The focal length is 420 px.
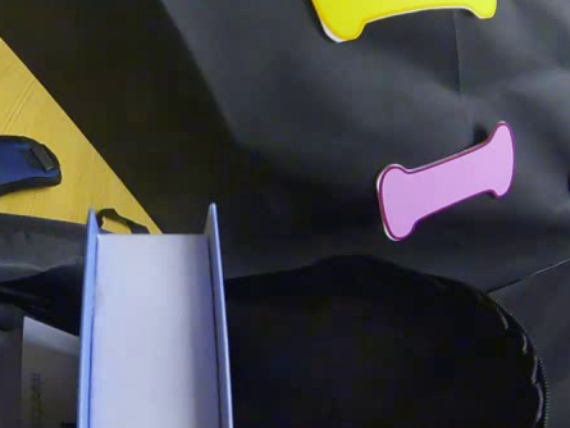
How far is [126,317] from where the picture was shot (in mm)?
104

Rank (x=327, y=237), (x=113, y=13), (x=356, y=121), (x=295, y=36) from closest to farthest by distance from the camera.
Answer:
(x=113, y=13) < (x=295, y=36) < (x=356, y=121) < (x=327, y=237)

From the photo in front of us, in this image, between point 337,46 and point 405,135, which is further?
point 405,135

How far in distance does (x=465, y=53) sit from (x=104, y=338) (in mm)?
602

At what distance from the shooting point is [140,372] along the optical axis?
0.317 ft

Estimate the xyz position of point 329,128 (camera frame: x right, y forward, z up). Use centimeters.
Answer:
(6.5, 54.7, 13.0)

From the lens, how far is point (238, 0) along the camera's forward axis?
15.53 inches

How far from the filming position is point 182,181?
1.882ft

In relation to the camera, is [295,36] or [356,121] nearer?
[295,36]

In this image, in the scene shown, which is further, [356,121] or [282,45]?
[356,121]

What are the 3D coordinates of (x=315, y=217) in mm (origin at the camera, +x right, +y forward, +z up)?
(51, 678, -5)

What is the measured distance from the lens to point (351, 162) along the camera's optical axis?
600 millimetres

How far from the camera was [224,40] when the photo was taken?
0.42m

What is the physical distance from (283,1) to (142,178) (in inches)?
13.24

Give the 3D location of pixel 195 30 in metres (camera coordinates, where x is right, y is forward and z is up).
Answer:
(-0.081, 0.403, 0.232)

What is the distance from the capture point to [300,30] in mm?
436

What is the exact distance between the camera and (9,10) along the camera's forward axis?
0.31 meters

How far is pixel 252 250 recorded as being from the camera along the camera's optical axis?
72.3 cm

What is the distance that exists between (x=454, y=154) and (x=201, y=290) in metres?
0.62

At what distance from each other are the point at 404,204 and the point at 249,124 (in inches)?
12.33

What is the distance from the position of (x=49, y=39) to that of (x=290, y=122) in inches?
12.26

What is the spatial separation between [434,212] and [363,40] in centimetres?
37.3

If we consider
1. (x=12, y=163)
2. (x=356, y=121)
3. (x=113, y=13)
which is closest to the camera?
(x=12, y=163)
